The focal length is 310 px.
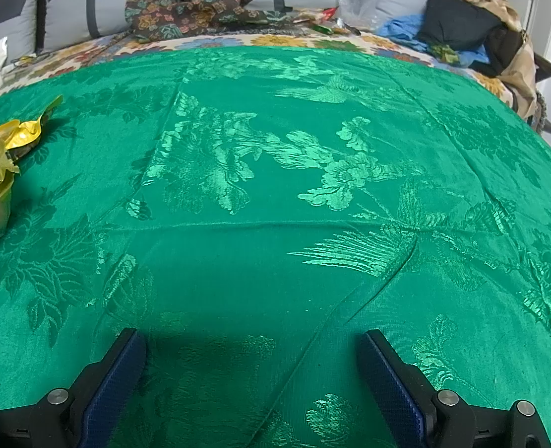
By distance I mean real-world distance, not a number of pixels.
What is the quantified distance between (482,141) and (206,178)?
0.267m

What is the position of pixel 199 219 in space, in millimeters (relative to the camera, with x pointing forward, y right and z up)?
(155, -39, 3)

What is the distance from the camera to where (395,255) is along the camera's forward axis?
0.146m

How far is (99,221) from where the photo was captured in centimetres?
15.2

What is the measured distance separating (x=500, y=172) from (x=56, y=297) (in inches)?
12.99

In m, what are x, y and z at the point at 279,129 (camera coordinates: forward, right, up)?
(0.220, 0.004, 0.070)

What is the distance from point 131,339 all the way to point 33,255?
3.82 inches

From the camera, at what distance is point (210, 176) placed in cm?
17.9

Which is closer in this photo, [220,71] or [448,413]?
[448,413]

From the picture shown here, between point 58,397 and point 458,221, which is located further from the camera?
point 458,221

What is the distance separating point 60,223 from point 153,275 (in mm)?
78

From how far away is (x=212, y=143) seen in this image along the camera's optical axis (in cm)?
20.4

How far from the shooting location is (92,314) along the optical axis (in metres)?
0.115

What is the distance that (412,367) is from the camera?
84 millimetres

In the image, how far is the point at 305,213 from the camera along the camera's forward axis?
0.162 meters

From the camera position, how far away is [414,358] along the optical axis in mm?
110

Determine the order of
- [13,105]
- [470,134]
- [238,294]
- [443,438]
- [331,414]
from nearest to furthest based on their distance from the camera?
[443,438] → [331,414] → [238,294] → [470,134] → [13,105]

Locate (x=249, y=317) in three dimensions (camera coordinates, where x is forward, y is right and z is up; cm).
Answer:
(12.0, -1.0, -3.8)

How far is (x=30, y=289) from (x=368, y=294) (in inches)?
6.65

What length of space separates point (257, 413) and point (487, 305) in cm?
12.5

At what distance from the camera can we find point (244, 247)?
144 mm

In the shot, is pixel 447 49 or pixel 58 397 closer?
pixel 58 397

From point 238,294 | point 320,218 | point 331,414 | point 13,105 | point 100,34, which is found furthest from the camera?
point 100,34
